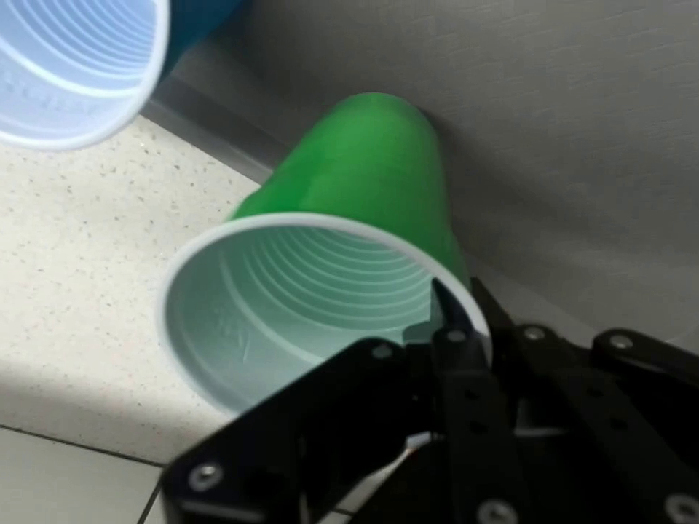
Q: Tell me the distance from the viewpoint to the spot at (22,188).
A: 313 mm from the camera.
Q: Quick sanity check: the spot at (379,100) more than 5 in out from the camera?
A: Yes.
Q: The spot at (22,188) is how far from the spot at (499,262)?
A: 276 mm or so.
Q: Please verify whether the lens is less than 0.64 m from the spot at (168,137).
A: Yes.
